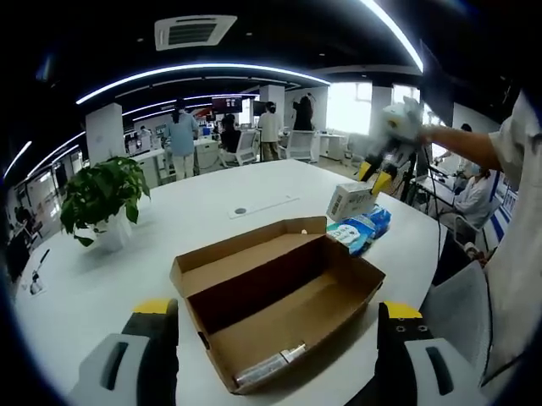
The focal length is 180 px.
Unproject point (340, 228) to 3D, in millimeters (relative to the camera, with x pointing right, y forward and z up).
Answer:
(167, 468, -21)

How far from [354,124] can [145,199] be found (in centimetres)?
505.4

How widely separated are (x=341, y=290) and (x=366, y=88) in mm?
5260

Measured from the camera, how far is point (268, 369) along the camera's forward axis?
183mm

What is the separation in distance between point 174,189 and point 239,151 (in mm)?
1936

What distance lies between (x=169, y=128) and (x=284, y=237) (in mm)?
2603

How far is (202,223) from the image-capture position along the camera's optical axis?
54.9 cm

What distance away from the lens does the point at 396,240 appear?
0.479 m

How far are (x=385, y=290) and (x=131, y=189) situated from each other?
2.461ft

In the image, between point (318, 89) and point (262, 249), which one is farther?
point (318, 89)

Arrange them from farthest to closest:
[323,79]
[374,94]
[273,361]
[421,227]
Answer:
[323,79] > [374,94] > [421,227] > [273,361]

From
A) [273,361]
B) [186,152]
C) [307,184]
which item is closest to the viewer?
[273,361]

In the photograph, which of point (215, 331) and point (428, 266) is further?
point (428, 266)

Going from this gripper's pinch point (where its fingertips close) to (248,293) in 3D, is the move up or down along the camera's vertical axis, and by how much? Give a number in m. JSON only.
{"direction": "down", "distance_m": 0.075}

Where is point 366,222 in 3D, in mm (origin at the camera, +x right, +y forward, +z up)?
(257, 486, -6)

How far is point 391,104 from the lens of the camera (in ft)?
9.933

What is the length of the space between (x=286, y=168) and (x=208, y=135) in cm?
455.1

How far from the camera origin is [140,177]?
428 mm

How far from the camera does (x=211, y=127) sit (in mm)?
4664

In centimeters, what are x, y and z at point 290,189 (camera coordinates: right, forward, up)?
(4.7, 79.1, 13.9)

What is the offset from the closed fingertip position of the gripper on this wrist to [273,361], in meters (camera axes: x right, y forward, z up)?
(-0.005, 0.070, -0.148)

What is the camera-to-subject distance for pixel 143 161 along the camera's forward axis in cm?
217.5

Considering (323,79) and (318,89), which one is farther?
(318,89)

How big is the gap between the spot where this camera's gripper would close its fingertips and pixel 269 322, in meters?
0.201

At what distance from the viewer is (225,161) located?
2660 mm

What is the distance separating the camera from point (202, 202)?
2.238ft

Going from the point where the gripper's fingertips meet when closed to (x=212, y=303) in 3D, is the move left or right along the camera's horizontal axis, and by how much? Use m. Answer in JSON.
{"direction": "left", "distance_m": 0.104}
